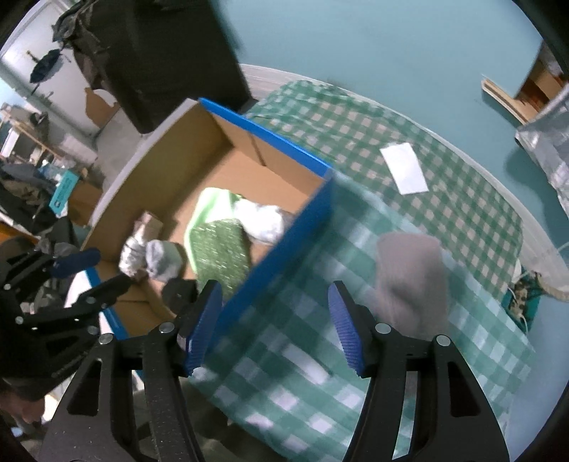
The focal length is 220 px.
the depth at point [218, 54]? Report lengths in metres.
Roughly 0.727 metres.
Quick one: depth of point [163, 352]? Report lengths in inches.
Roughly 2.4 inches.
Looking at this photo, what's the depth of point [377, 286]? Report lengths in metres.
Roughly 0.236 metres.
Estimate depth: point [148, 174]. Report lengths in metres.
Roughly 0.272 metres.
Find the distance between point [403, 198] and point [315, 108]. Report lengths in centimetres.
Roughly 47.0 centimetres.
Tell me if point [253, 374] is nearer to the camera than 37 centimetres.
Yes.
